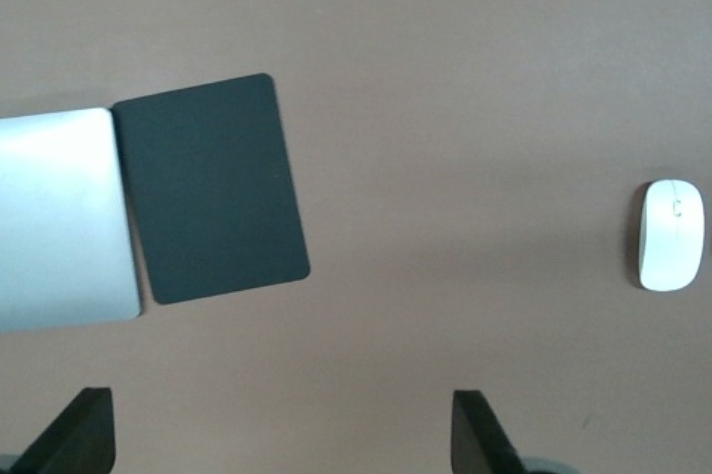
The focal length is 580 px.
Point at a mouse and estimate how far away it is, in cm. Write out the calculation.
Pixel: (672, 214)
Endpoints: (671, 180), (671, 290)
Size in the image = 290 − 180 = 110 px
Physical size ≈ 11.1 cm
Distance from the camera = focal length × physical size ÷ size in the image = 580 × 11.1 ÷ 110 = 58.5 cm
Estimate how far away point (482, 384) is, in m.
0.601
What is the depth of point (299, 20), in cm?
55.3
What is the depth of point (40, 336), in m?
0.590
